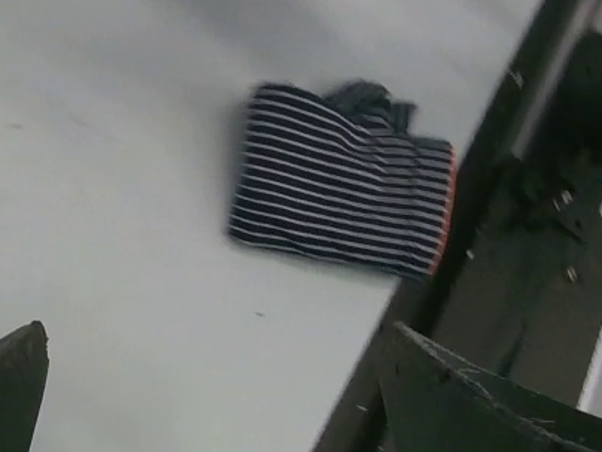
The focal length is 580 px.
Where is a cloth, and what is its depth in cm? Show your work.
Location: (338, 187)
Opposite edges: (244, 151), (451, 192)
Apparent size = √((451 - 244)² + (192 - 151)²) = 211 px
True size ≈ 13.3 cm
Depth = focal length × true size / apparent size = 580 × 13.3 / 211 = 36.6 cm
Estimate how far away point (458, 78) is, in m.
0.450
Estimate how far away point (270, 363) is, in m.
0.343
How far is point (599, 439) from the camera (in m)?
0.077
